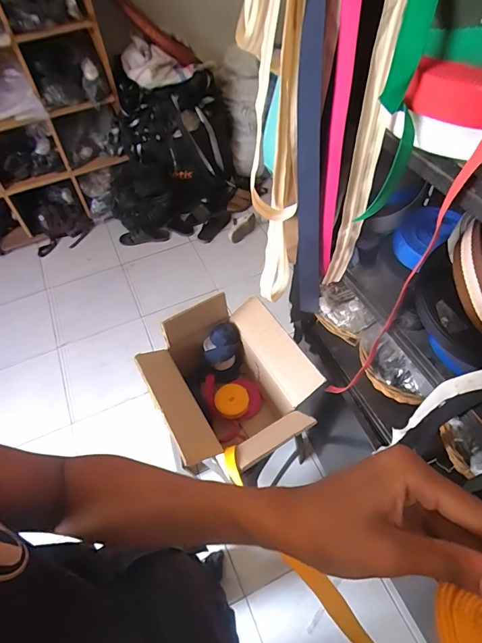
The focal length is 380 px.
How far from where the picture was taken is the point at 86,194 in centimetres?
203.0

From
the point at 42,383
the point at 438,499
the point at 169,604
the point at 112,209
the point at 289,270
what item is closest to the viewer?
the point at 438,499

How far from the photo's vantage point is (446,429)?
0.66 metres

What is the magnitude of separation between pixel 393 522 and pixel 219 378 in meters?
0.86

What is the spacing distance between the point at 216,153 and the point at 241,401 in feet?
5.27

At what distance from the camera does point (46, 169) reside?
1873mm

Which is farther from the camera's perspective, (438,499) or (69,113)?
(69,113)

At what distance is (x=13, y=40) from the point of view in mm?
1335

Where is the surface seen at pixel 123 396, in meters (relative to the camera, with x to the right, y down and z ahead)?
(-0.483, 0.308, 1.579)

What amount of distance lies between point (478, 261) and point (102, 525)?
460 millimetres

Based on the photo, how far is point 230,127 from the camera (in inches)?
84.18

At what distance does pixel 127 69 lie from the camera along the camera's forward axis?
1.79m

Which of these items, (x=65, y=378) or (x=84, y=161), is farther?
(x=84, y=161)

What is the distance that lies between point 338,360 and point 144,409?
0.95 m

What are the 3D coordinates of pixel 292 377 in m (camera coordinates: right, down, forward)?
(0.117, 0.126, 0.864)

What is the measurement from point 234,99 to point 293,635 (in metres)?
2.31

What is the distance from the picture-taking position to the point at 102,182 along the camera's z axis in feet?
6.61

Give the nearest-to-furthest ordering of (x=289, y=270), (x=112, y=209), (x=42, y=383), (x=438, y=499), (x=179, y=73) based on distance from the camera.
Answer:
(x=438, y=499), (x=289, y=270), (x=42, y=383), (x=179, y=73), (x=112, y=209)

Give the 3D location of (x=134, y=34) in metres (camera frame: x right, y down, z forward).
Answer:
(-0.451, -1.207, 1.612)

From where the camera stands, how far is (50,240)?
2.10 metres

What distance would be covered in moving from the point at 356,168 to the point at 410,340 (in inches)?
10.82

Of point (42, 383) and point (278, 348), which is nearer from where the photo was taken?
point (278, 348)

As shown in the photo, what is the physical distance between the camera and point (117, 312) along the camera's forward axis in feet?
6.27
